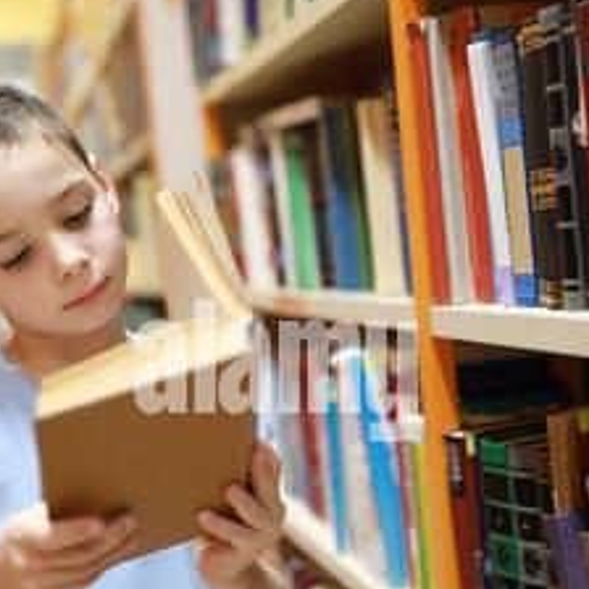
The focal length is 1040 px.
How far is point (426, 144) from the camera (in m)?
1.046
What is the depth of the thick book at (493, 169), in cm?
97.3
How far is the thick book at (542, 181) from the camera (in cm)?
89.2
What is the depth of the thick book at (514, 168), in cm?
94.1
